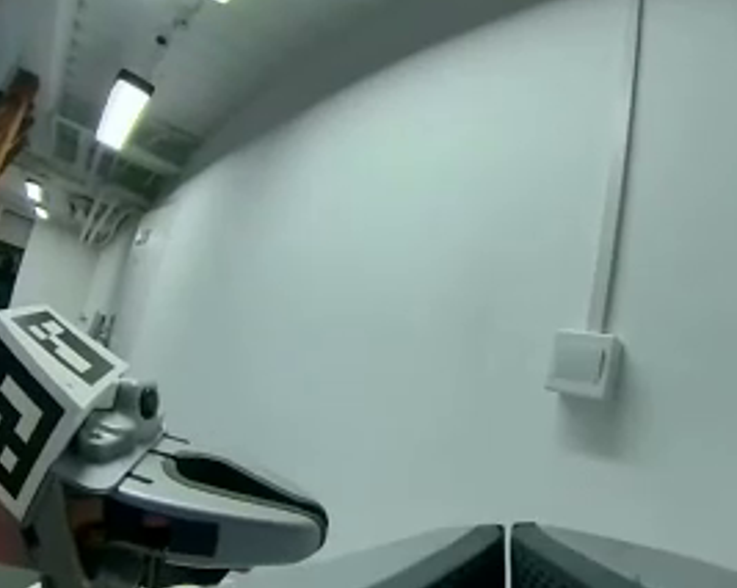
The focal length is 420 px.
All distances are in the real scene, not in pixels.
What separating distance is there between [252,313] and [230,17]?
135.0 cm

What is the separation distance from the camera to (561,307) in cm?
56.3

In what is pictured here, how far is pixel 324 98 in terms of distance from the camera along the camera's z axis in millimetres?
1506

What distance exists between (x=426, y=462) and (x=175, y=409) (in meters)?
1.40

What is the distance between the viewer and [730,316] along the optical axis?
14.76 inches

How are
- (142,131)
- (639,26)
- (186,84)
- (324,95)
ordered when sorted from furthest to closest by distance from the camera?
(142,131) → (186,84) → (324,95) → (639,26)

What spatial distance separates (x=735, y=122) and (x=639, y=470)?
20.32 inches

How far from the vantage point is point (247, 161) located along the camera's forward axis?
1.94 metres

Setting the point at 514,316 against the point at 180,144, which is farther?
the point at 180,144

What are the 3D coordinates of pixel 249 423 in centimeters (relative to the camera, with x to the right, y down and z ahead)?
(-34.6, 35.8, 118.6)

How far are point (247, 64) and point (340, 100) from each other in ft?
3.27

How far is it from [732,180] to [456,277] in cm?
47.8

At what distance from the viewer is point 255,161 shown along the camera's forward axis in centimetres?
183.3

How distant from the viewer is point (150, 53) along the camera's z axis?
6.967 ft

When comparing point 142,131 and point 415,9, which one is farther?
point 142,131

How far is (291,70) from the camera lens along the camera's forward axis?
6.472 feet

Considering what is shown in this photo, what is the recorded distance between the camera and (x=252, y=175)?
1.79 metres

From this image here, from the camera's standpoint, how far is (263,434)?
111.1 cm

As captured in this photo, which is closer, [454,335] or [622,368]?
[622,368]

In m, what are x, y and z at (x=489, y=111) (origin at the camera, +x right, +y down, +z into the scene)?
(0.236, -0.387, 0.816)

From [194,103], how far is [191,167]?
0.45m

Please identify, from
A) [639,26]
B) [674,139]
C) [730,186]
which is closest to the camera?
[730,186]

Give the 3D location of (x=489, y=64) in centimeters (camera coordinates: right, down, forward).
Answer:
(25.0, -53.2, 87.1)
